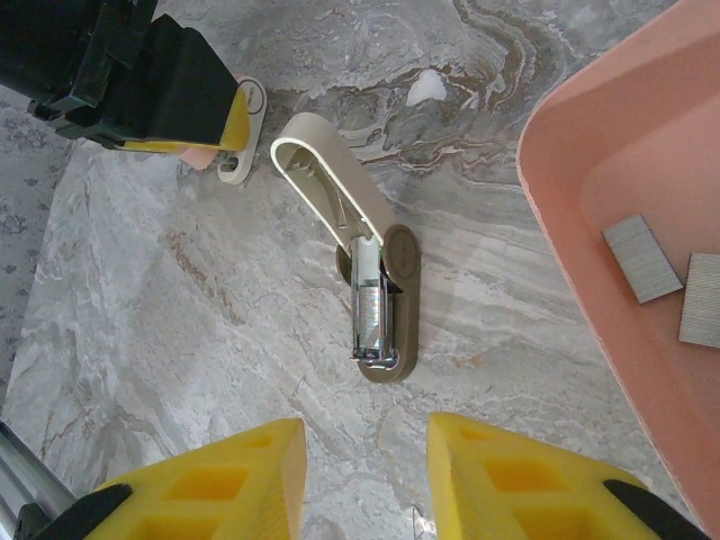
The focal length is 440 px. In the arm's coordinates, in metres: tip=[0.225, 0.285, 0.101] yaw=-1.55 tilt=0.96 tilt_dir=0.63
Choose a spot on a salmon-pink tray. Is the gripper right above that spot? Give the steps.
Salmon-pink tray: at (585, 169)
Going straight down, the gripper lands at: (516, 420)
Gap right in the picture ≈ 0.038 m
Gap up in the picture ≈ 0.082 m
Picture right, in the arm's axes = (cos(yaw), sin(yaw)) = (cos(-1.55), sin(-1.55)) = (0.021, -1.000)
Picture up, in the arm's axes = (-sin(yaw), cos(yaw)) = (1.000, 0.021)
Move = gap right × picture right + gap up × picture up = 0.038 × (0.021, -1.000) + 0.082 × (1.000, 0.021) = (0.083, -0.036) m
Goal = tip + move = (0.225, 0.285) + (0.083, -0.036) = (0.308, 0.249) m
Length of the move = √(0.083² + (-0.036)²) = 0.090 m
Lined up (within 0.02 m)? 0.090 ≥ 0.02, so no
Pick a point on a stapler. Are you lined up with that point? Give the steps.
Stapler: at (338, 190)
Going straight down, the gripper lands at: (516, 420)
Gap right in the picture ≈ -0.041 m
Gap up in the picture ≈ 0.086 m
Picture right, in the arm's axes = (cos(yaw), sin(yaw)) = (cos(-1.55), sin(-1.55)) = (0.021, -1.000)
Picture up, in the arm's axes = (-sin(yaw), cos(yaw)) = (1.000, 0.021)
Move = gap right × picture right + gap up × picture up = -0.041 × (0.021, -1.000) + 0.086 × (1.000, 0.021) = (0.085, 0.043) m
Goal = tip + move = (0.225, 0.285) + (0.085, 0.043) = (0.310, 0.328) m
Length of the move = √(0.085² + 0.043²) = 0.095 m
Lined up (within 0.02 m)? 0.095 ≥ 0.02, so no
